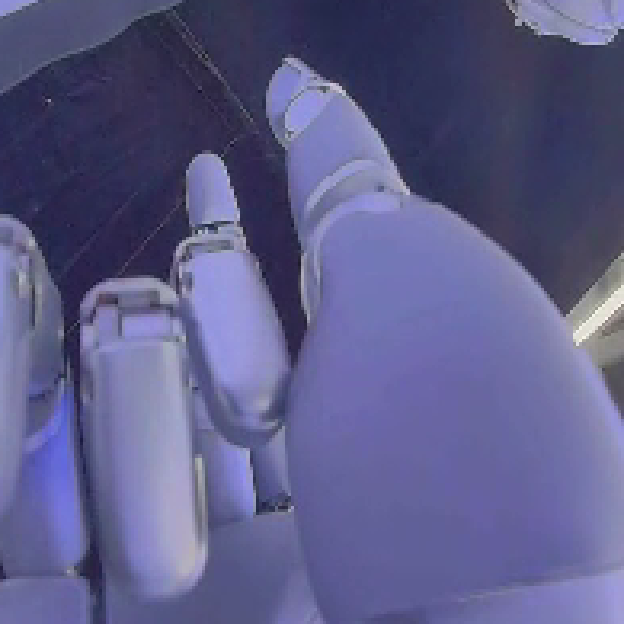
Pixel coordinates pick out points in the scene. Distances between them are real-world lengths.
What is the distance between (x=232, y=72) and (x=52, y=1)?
736 mm

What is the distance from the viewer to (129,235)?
0.775 m

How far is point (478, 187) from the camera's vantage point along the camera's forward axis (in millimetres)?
1091

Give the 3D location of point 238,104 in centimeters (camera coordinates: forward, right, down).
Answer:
(91.8, -16.9, -37.5)

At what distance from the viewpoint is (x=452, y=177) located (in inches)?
42.55

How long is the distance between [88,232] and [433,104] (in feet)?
2.665

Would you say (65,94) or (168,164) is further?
(168,164)

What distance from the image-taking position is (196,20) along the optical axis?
837mm

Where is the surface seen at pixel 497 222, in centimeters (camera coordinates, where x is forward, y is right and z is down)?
(113.9, 52.7, -19.7)

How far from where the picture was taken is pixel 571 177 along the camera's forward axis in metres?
1.057

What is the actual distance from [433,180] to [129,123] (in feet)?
2.482

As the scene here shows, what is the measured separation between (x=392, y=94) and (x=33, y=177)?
31.22 inches

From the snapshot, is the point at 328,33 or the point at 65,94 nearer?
the point at 65,94

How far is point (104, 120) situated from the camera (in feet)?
2.324

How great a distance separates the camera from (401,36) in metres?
0.894

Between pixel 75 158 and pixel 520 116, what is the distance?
1.029 m

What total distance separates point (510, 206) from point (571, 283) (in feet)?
1.125

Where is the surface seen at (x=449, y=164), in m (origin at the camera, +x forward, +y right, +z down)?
(1.062, 0.362, -0.306)

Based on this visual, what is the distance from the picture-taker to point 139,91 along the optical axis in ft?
2.455

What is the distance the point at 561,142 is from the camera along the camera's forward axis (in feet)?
3.310
